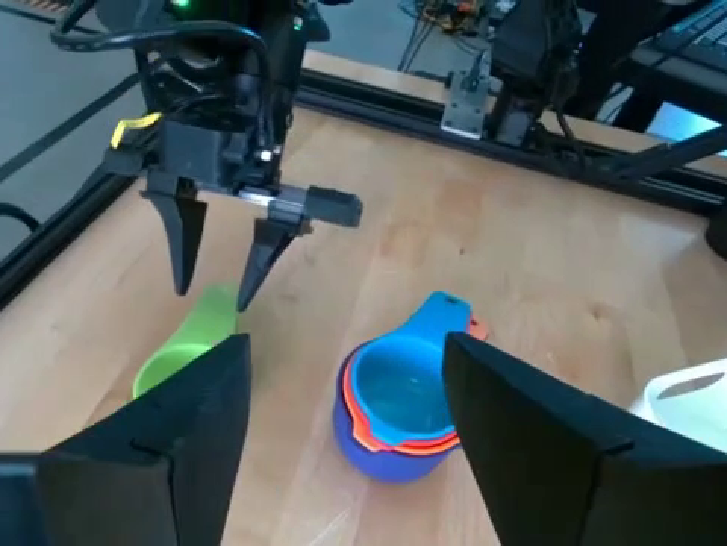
**Question:** How far forward along the tool axis does the green cup @ (x=206, y=326) sit relative to the gripper's fingertips (cm)? Roughly is fine.
**Answer:** 22 centimeters

**Question:** Before grasping the light blue cup @ (x=396, y=369), what lateral and vertical alignment move is needed (cm)? Roughly is fine.
**Answer:** Right: 5 centimeters and down: 11 centimeters

**Question:** Lateral shift needed to align the end effector with the green cup @ (x=206, y=326) (cm)? Roughly is fine.
**Answer:** Left: 8 centimeters

